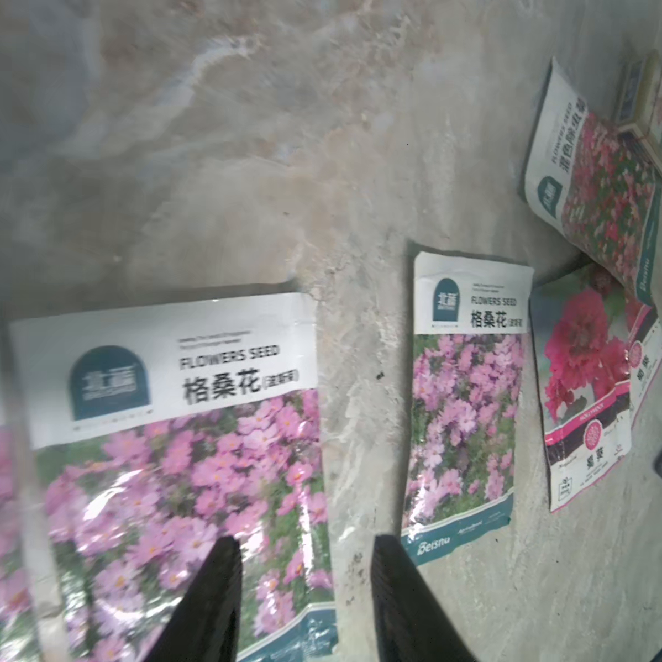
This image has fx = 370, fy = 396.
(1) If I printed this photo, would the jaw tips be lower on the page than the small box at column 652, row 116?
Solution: Yes.
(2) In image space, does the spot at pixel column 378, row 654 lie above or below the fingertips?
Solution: In the shot, the spot at pixel column 378, row 654 is below the fingertips.
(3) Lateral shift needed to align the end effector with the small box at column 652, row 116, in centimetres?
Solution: Close to 27.6 centimetres right.
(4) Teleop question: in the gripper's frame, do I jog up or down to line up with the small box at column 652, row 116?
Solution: Go up.
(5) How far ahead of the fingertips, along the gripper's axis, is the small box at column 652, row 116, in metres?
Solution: Around 0.275 metres to go.
